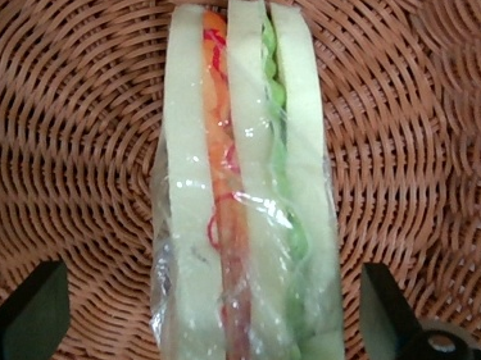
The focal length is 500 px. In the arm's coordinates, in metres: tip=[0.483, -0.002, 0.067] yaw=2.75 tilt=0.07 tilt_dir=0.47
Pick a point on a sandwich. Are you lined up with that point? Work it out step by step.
Sandwich: pixel (245, 220)
Where the gripper would land: (218, 270)
Gap right in the picture ~ 0.011 m
Gap up in the picture ~ 0.028 m
Picture right, in the arm's axes = (cos(yaw), sin(yaw)) = (cos(2.75), sin(2.75)) = (-0.924, 0.382)
Picture up, in the arm's axes = (-sin(yaw), cos(yaw)) = (-0.382, -0.924)
Move = gap right * picture right + gap up * picture up = 0.011 * (-0.924, 0.382) + 0.028 * (-0.382, -0.924) = (-0.021, -0.022) m
Target = tip + move = (0.483, -0.002) + (-0.021, -0.022) = (0.462, -0.024) m
Distance to move = sqrt((-0.021)**2 + (-0.022)**2) = 0.030 m
Lined up (within 0.02 m)? 0.030 >= 0.02, so no
